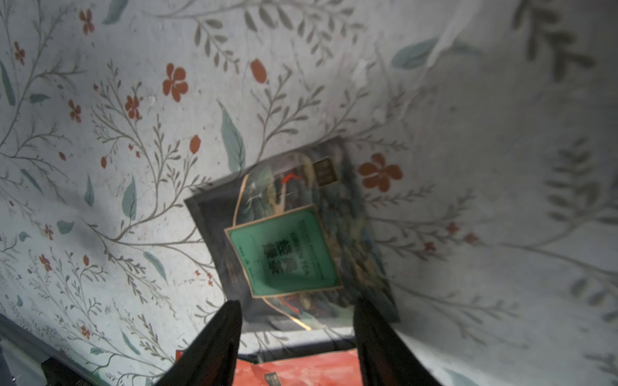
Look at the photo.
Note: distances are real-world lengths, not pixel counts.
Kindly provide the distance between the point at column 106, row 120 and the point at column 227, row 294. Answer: About 12.4 cm.
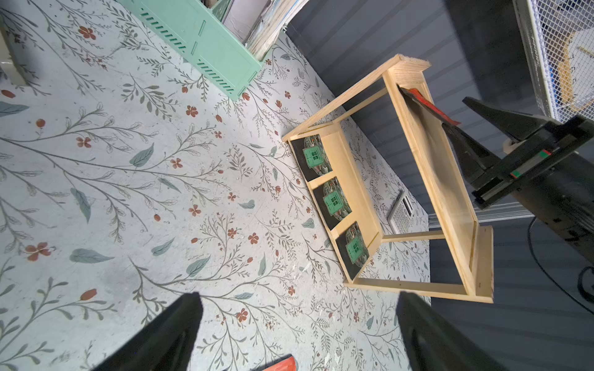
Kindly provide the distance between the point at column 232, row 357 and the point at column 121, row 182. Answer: About 23.8 cm.
